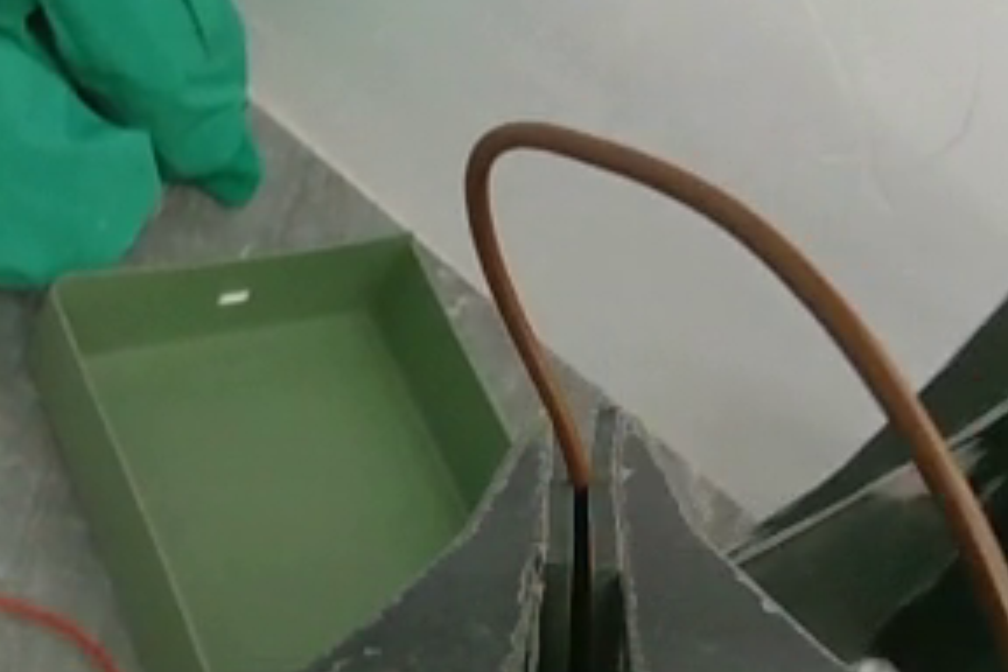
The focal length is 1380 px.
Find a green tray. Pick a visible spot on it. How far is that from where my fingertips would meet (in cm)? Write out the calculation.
Where the fingertips would meet: at (585, 446), depth ≈ 14.9 cm
Green tray: at (274, 446), depth ≈ 65.2 cm
Forward = object depth - fingertip depth = 65.2 - 14.9 = 50.3 cm
Right of the fingertips ≈ -15.3 cm
Down from the fingertips ≈ 6.3 cm
Distance = sqrt(forward^2 + right^2 + down^2) = sqrt(50.3^2 + (-15.3)^2 + 6.3^2) = 53.0 cm
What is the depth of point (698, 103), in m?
0.718
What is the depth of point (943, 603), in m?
0.259
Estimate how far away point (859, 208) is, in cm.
70.9
